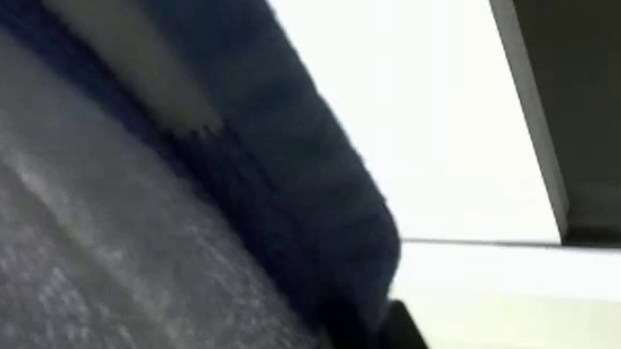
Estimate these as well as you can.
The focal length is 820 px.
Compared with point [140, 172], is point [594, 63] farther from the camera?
yes
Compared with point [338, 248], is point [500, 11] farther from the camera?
yes
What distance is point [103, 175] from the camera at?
It's roughly 16.6 centimetres from the lens.
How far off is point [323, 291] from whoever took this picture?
Looks like 16.7 centimetres.
